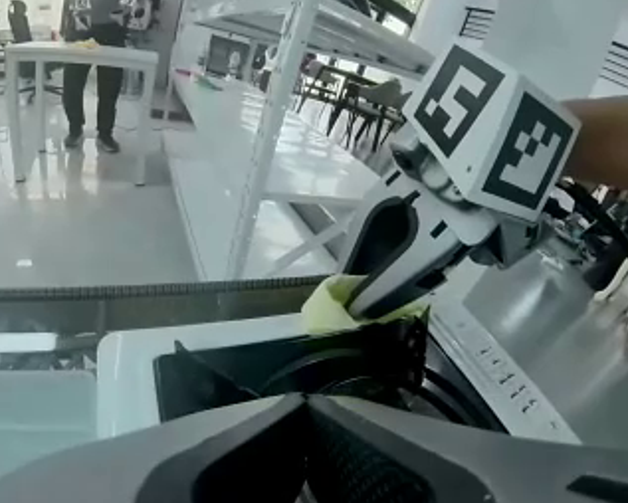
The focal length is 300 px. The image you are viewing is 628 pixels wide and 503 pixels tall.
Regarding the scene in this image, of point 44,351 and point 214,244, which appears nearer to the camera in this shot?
point 44,351

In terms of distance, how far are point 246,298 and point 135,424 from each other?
0.721 feet

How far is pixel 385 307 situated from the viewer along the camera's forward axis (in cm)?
21.4

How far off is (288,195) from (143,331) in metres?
0.56

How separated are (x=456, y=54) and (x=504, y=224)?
99mm

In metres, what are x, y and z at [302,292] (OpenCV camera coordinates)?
(-0.015, 0.051, 0.374)

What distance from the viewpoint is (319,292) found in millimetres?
225

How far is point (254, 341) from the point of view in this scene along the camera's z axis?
18.4 centimetres

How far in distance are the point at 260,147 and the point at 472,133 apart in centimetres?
47.5

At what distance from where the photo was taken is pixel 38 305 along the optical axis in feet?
0.72

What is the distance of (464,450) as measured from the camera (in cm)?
6.1

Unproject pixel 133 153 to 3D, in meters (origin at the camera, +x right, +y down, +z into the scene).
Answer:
(-1.308, -0.718, 1.911)

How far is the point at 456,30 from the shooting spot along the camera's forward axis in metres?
5.18

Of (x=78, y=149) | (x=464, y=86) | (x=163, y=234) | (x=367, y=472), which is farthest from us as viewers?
(x=78, y=149)

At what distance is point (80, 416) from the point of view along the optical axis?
154 mm

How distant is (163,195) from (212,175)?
0.32m

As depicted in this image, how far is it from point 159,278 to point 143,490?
49.57 inches

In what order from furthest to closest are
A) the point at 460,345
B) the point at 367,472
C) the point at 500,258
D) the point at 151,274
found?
the point at 151,274 > the point at 460,345 > the point at 500,258 > the point at 367,472

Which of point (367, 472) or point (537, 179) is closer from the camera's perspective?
point (367, 472)

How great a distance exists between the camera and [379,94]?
2.79 m

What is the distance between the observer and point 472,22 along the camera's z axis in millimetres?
4989

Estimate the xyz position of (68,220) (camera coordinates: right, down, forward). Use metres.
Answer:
(-1.199, -0.149, 1.203)
